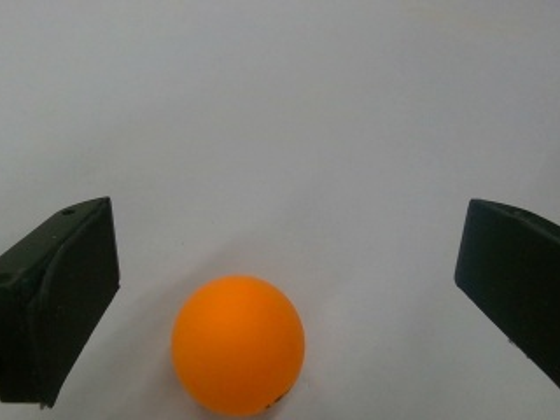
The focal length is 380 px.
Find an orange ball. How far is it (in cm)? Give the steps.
Location: (238, 345)
Endpoints: (172, 345), (305, 345)
Size in the image = 305 − 172 = 133 px
Actual size ≈ 3.8 cm
Depth = focal length × actual size ÷ size in the image = 380 × 3.8 ÷ 133 = 10.9 cm
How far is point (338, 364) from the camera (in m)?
0.137
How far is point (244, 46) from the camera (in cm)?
22.3
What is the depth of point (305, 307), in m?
0.147
